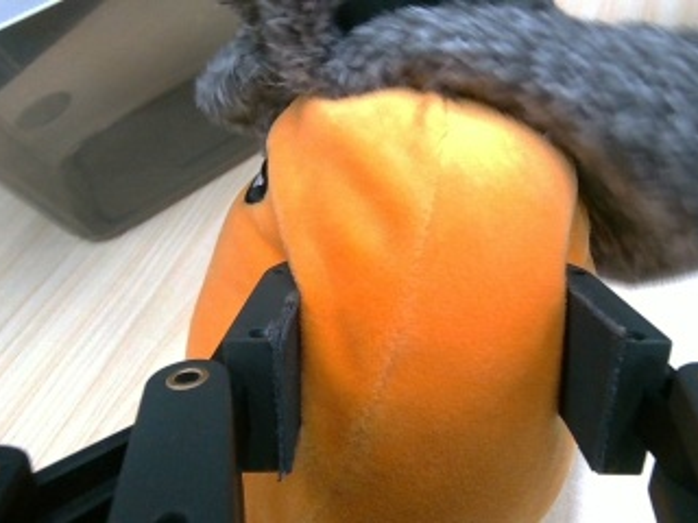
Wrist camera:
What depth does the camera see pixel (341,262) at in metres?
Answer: Somewhere near 0.083m.
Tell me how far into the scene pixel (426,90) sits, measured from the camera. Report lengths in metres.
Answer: That's 0.085m.
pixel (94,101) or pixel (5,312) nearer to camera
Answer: Closer: pixel (94,101)
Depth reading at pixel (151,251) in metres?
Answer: Depth: 0.273m.
